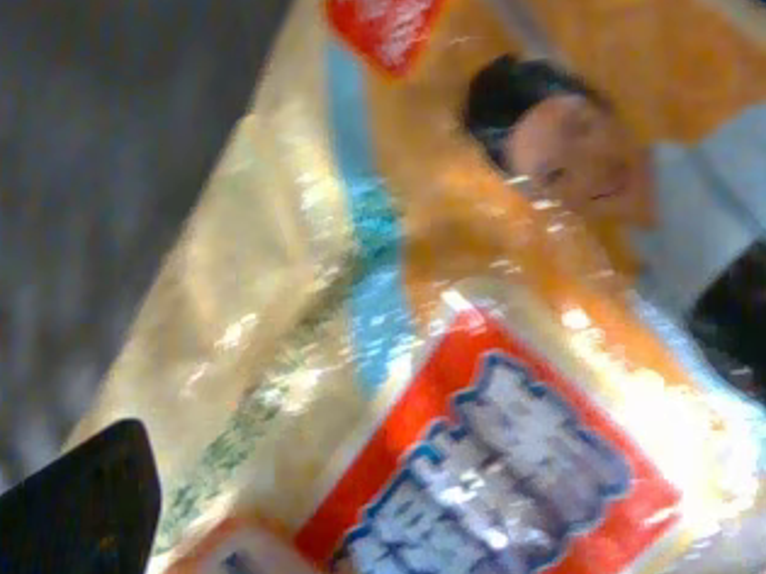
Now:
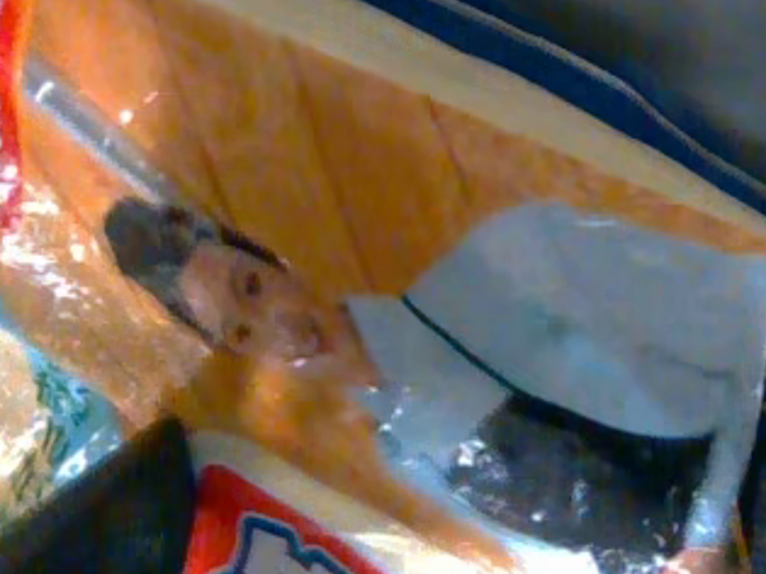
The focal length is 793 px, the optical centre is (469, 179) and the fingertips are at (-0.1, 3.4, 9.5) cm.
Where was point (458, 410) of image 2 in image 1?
[718, 237]
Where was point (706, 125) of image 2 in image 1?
out of view
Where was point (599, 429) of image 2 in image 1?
out of view
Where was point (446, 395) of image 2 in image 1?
[711, 225]
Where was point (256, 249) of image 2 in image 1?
[594, 100]
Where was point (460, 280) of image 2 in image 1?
[731, 144]
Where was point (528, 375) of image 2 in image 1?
out of view
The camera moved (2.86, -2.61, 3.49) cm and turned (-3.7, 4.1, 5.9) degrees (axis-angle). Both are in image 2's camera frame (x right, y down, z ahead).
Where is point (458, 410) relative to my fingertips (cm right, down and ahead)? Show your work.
In image 1: (718, 237)
Lens distortion: small
With the camera's turn undone = (718, 237) rotated by (3.7, -4.1, -5.9) degrees = (659, 163)
Disparity in y = 163 - 410 = -247 px
Pixels from centre = 163 - 179 = -16 px
Depth = (focal length · move down - pixels from centre · move ahead) / disparity = (793 · (-2.61) - (-16) · 3.49) / (-247) = (-2069.73 - (-55.84)) / (-247) = -2013.89 / (-247) = 8.2 cm
Right of the camera = (x - centre x) · depth / focal length = (458 - 469) · 8.2 / 793 = -0.1 cm
Down from the camera = (y - centre y) · depth / focal length = (410 - 179) · 8.2 / 793 = 2.4 cm
Offset = (right, down, depth) - fingertips = (-0.1, 2.4, 8.2) - (-0.1, 3.4, 9.5) = (0.0, -1.0, -1.3) cm
Between the fingers? maybe
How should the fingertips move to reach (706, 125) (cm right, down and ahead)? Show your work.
In image 1: out of view, so can't triangulate
Estimated depth ≈ 10.2 cm
Right of the camera = (x - centre x) · depth / focal length = (706 - 469) · 10.2 / 793 = 3.0 cm
Down from the camera = (y - centre y) · depth / focal length = (125 - 179) · 10.2 / 793 = -0.7 cm
Offset = (right, down, depth) - fingertips = (3.0, -0.7, 10.2) - (-0.1, 3.4, 9.5) = (3.1, -4.1, 0.7) cm
Between the fingers? no
